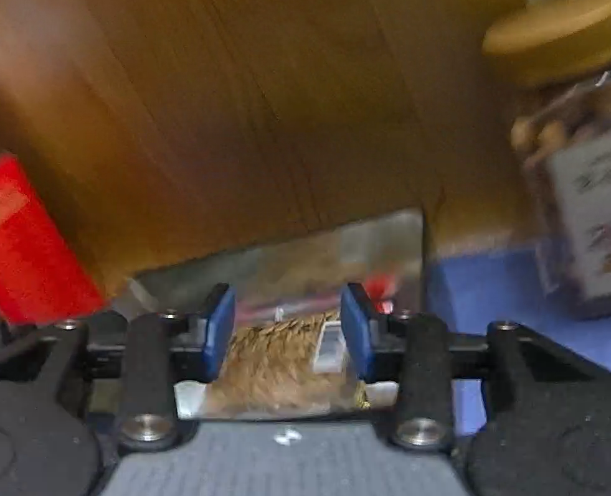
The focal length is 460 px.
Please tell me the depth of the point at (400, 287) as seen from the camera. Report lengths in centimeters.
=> 18.5 cm
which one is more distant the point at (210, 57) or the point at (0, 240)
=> The point at (0, 240)
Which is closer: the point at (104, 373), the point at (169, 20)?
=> The point at (104, 373)
